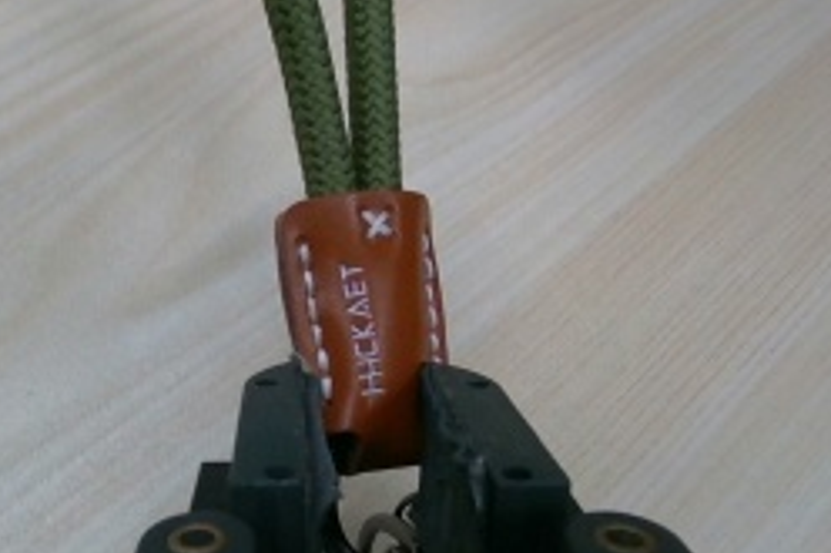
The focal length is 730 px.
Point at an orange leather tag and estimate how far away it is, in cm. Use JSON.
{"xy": [360, 286], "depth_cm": 8.9}
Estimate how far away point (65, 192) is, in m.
0.17
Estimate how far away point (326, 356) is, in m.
0.09
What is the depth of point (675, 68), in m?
0.20
